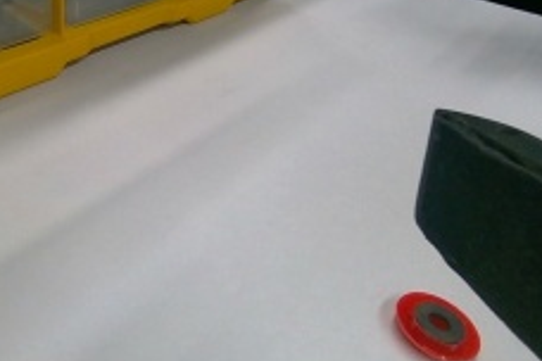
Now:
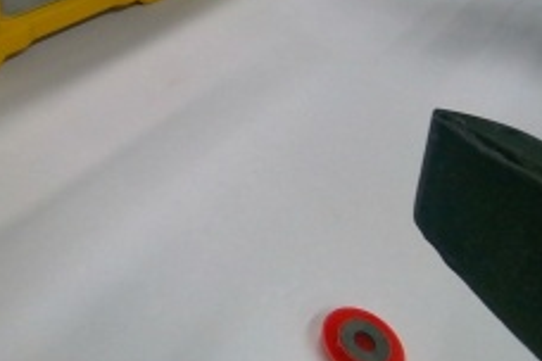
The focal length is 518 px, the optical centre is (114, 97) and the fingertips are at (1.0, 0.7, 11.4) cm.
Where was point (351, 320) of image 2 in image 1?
[423, 303]
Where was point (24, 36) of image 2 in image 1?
[85, 45]
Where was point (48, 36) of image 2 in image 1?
[105, 47]
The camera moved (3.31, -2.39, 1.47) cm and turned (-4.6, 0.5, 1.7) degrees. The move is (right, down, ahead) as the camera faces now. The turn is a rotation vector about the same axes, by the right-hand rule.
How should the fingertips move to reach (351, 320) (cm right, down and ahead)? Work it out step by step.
Match in image 1: (423, 303)
Lens distortion: small
Without the rotation = (423, 303) rotated by (4.6, -0.5, -1.7) degrees = (414, 247)
Shift in y = 247 - 320 = -73 px
Pixels from centre = 247 - 97 = 150 px
Depth = (focal length * move down - pixels from centre * move ahead) / shift = (518 * (-2.39) - 150 * 1.47) / (-73) = (-1238.02 - 220.5) / (-73) = -1458.52 / (-73) = 20.0 cm
Right of the camera = (x - centre x) * depth / focal length = (351 - 114) * 20.0 / 518 = 9.2 cm
Down from the camera = (y - centre y) * depth / focal length = (320 - 97) * 20.0 / 518 = 8.6 cm
Offset = (right, down, depth) - fingertips = (9.2, 8.6, 20.0) - (1.0, 0.7, 11.4) = (8.2, 7.9, 8.6) cm
Would the fingertips close on that exact spot? no
